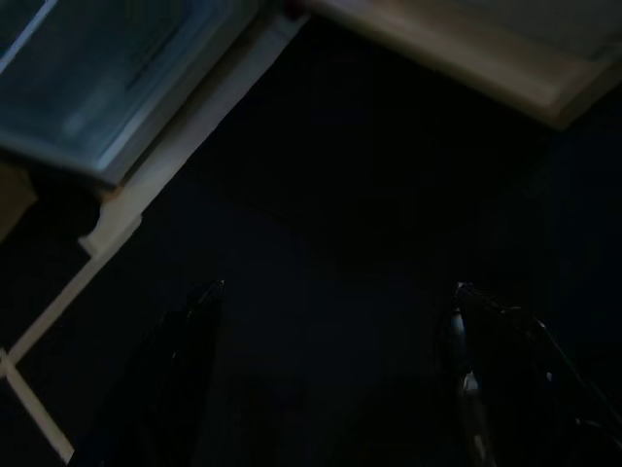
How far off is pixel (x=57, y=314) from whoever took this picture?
Close to 31.7 inches.

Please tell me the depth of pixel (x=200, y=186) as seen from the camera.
That's 28.9 inches.

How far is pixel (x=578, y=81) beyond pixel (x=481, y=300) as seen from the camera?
Something like 15.4 inches.

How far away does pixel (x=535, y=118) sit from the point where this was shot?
I'd estimate 23.4 inches.

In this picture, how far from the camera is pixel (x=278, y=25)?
About 28.8 inches from the camera.

